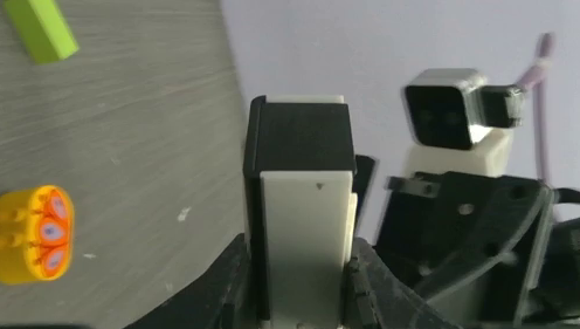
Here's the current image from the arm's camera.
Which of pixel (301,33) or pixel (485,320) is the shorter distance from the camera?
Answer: Pixel (485,320)
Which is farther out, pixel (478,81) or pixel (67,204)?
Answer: Pixel (67,204)
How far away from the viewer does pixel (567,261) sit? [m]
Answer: Roughly 0.278 metres
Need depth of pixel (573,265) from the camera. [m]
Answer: Roughly 0.276 metres
